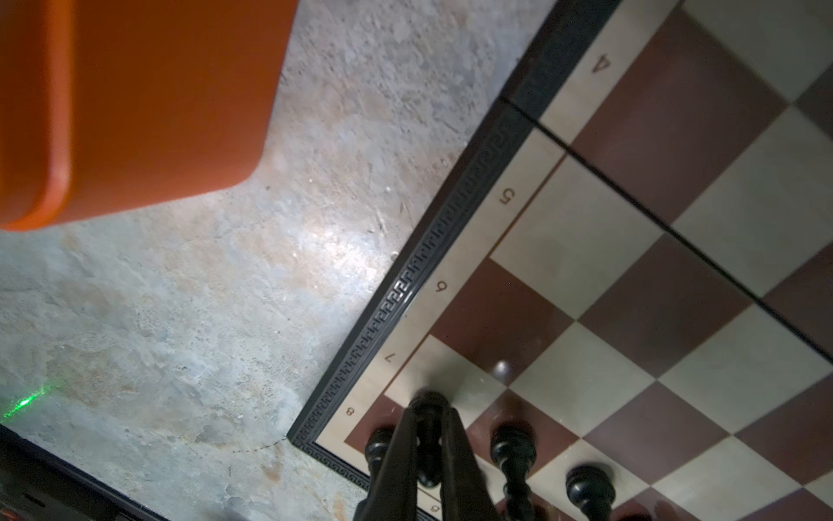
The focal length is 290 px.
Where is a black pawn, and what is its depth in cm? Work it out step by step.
Location: (591, 492)
Endpoints: (567, 493), (614, 493)
Apparent span = 614 - 567 = 47 px
Actual span ≈ 1.6 cm
Distance = focal length * actual span / apparent span = 290 * 1.6 / 47 = 9.9 cm
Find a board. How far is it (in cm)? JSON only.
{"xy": [605, 295], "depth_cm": 8.2}
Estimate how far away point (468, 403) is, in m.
0.102
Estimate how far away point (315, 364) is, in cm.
12.8
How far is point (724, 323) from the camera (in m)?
0.080
